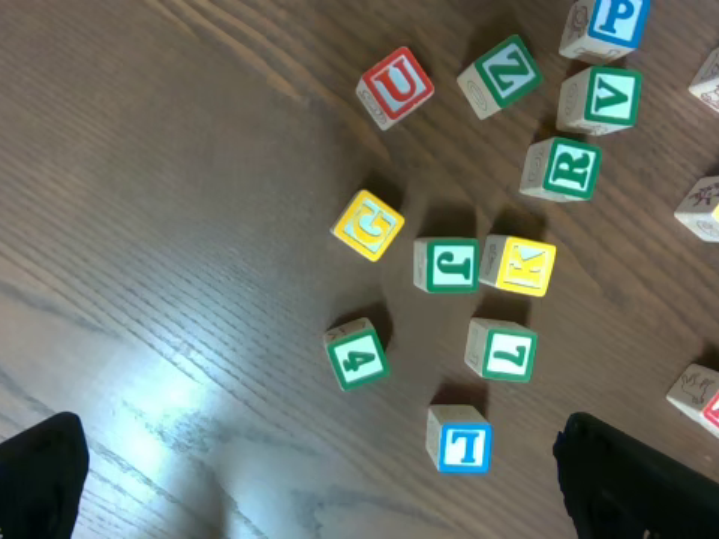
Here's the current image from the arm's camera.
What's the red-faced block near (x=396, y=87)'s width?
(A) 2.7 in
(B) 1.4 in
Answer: B
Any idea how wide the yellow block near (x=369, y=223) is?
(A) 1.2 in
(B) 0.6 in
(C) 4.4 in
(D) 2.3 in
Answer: A
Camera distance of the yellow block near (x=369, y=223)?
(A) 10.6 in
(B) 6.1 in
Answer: A
